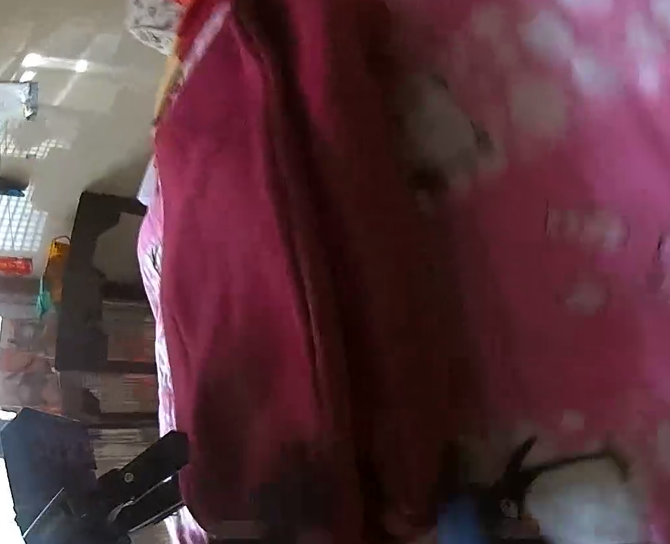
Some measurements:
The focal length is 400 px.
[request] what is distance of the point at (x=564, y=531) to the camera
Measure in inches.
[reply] 3.0 in.
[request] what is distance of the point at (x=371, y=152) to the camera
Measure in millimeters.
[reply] 117 mm.
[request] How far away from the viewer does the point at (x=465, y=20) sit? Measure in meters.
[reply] 0.130 m.
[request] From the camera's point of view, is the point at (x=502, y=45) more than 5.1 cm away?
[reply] Yes.
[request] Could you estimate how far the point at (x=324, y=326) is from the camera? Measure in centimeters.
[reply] 10.5 cm.
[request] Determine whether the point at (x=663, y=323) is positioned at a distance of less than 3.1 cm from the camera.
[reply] No.
